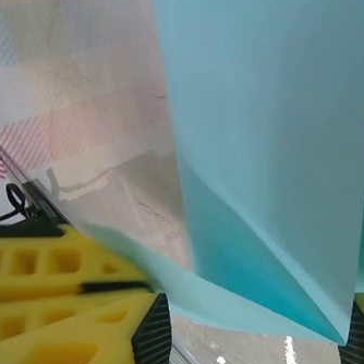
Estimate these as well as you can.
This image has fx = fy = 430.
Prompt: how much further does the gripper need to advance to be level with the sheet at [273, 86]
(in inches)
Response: Close to 1.4 in.

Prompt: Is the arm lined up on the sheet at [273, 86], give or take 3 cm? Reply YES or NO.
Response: NO

